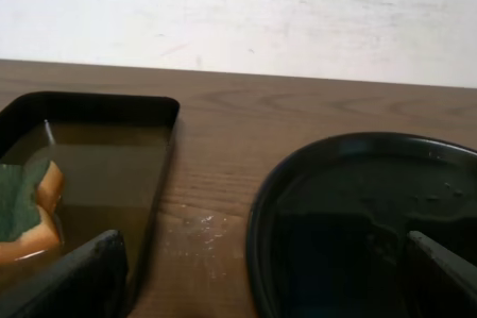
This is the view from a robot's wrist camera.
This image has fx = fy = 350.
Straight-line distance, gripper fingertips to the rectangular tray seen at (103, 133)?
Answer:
Around 373 millimeters, I'd say.
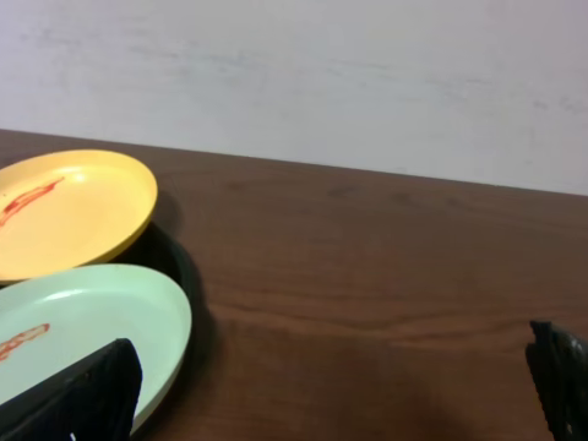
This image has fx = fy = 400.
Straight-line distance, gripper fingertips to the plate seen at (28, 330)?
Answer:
Around 284 millimeters, I'd say.
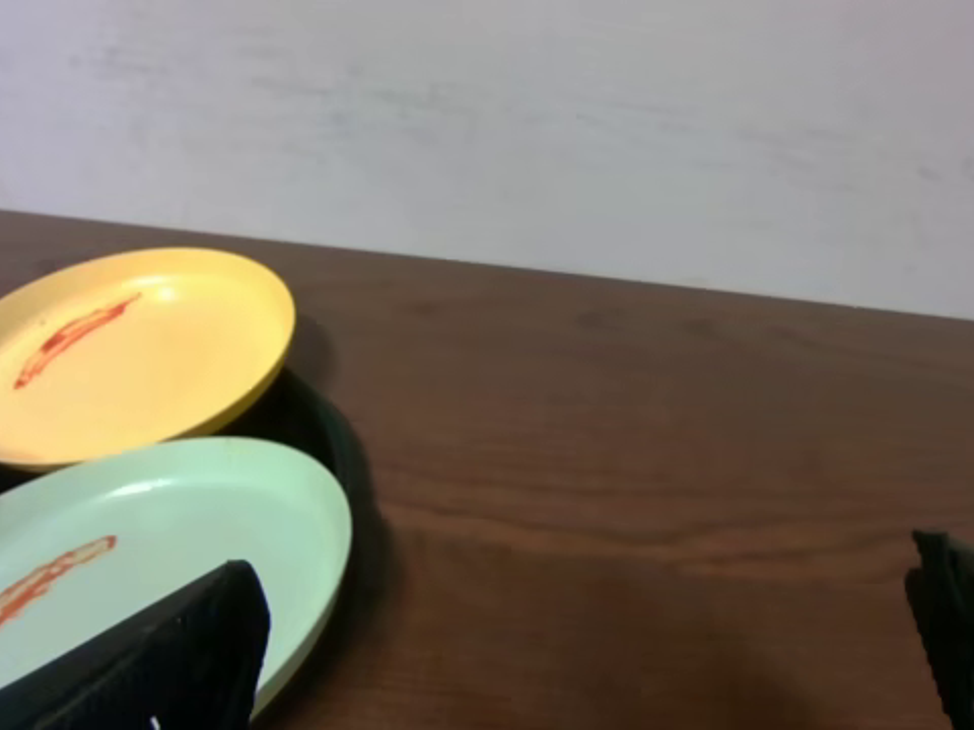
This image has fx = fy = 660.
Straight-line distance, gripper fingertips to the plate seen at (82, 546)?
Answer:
Around 284 millimeters, I'd say.
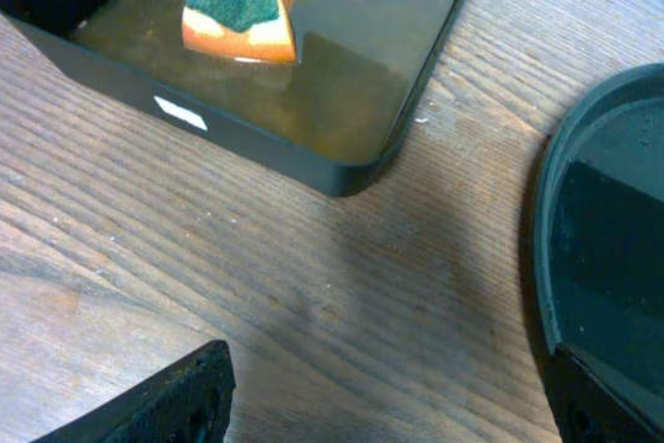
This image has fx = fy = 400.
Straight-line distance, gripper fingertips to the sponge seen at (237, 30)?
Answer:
Around 188 millimeters, I'd say.
